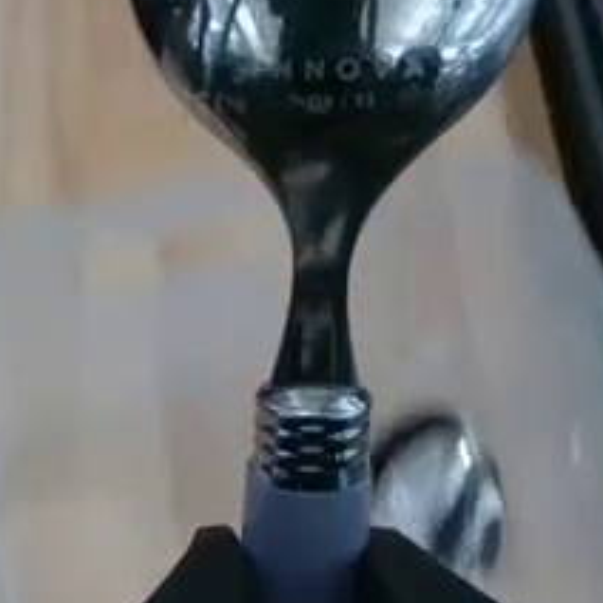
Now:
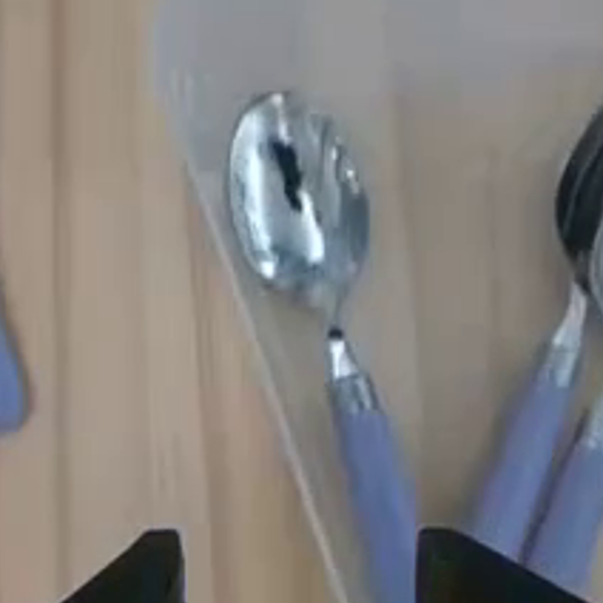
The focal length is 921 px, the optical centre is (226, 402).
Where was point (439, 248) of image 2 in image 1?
hidden
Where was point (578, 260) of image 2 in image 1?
hidden
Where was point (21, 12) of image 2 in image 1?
out of view
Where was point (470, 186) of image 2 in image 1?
[242, 482]
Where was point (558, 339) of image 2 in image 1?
out of view
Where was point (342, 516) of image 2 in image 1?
out of view
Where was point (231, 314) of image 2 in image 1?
out of view
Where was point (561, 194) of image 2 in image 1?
hidden
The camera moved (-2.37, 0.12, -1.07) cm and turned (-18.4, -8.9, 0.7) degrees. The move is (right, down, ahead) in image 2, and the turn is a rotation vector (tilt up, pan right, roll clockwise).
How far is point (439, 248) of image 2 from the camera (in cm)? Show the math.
Same point in image 1: hidden, so can't triangulate
Depth by eye ≈ 24.4 cm
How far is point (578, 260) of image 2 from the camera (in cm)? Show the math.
Same point in image 1: hidden, so can't triangulate
Depth by eye ≈ 23.0 cm
